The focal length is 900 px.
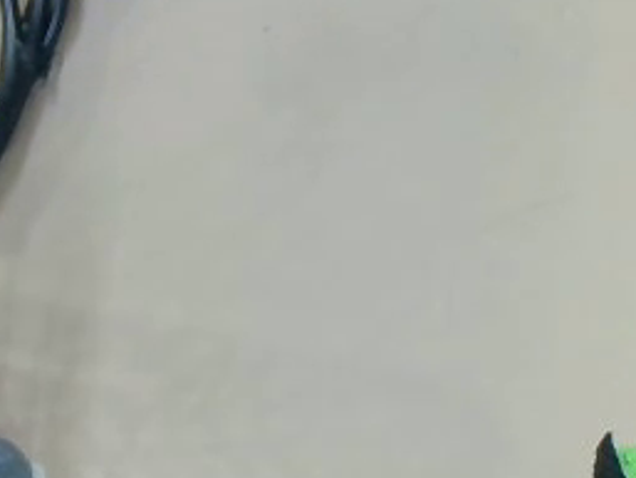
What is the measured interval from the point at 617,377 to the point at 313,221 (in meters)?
0.12

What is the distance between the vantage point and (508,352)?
0.29 meters

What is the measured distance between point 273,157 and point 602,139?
0.11 meters

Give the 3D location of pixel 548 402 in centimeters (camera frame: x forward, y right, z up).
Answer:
(29.2, 7.7, -5.5)

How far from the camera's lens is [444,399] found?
29.5cm

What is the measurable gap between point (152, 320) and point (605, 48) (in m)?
0.18

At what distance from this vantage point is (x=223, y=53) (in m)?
0.30

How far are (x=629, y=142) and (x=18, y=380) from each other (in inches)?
8.98

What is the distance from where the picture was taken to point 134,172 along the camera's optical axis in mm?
301

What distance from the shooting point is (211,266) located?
30.0 centimetres

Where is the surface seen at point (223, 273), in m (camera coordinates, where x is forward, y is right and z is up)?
(0.300, -0.032, -0.011)

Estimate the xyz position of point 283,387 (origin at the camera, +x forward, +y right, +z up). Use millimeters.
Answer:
(299, -12, -50)

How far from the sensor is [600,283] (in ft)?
0.95

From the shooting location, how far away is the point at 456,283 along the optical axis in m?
0.29

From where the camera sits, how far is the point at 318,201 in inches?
11.66

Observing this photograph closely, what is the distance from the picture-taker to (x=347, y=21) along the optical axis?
29.4cm

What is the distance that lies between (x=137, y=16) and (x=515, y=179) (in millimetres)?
140
